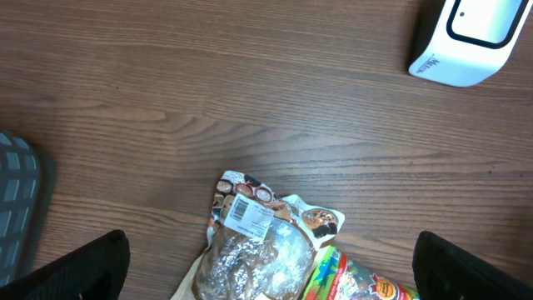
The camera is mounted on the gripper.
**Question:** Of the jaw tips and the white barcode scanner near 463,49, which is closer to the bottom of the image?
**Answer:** The jaw tips

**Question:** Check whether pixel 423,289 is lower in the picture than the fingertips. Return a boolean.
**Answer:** True

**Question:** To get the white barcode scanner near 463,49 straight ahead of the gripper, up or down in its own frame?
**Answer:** Up

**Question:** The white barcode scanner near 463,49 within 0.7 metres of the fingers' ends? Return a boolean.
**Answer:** True

